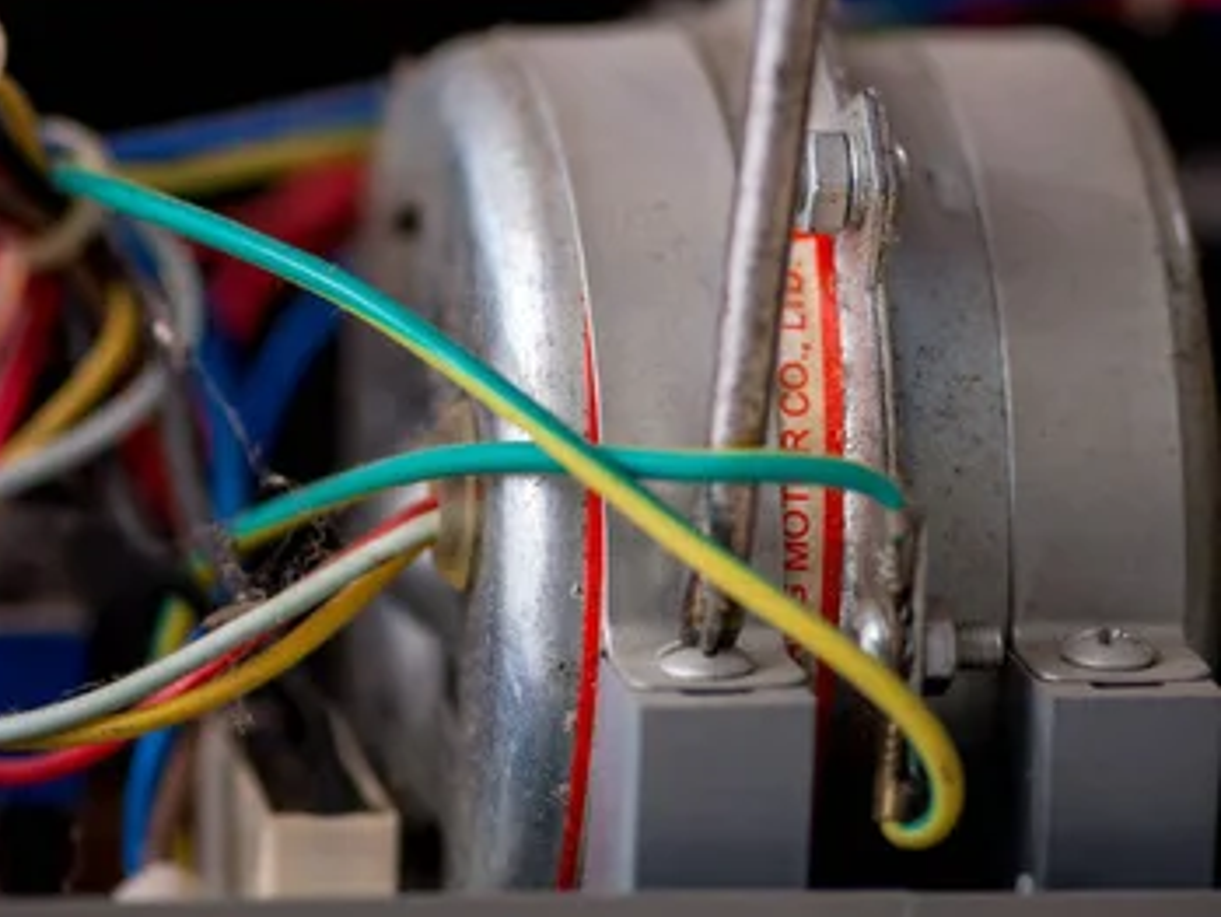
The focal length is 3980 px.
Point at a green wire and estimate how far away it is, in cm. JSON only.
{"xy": [453, 369], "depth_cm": 32.1}
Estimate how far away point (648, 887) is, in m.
0.318
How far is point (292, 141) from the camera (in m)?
0.467
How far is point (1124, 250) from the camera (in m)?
0.352
